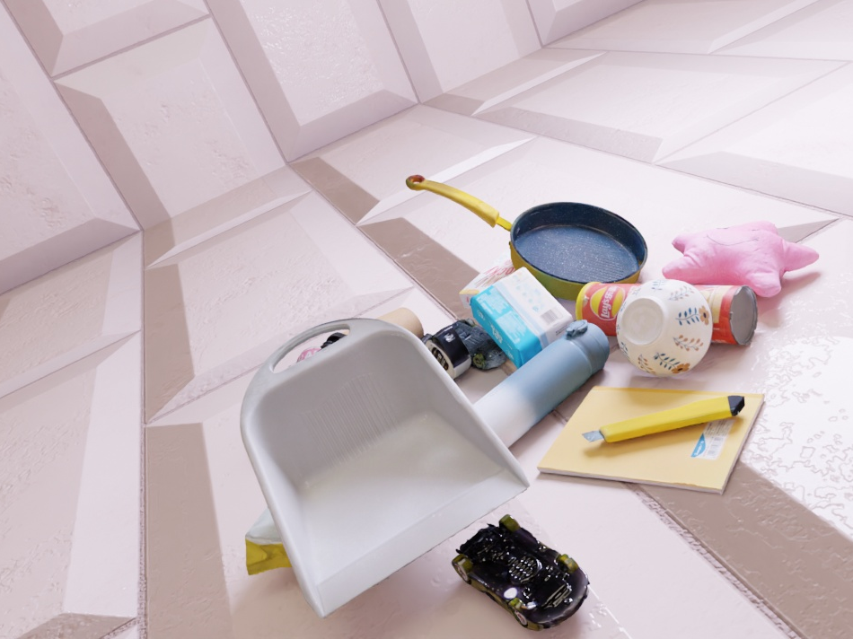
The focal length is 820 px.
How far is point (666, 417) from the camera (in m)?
0.839
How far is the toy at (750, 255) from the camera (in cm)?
106.0
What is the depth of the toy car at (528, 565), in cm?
72.6
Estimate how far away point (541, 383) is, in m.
0.920
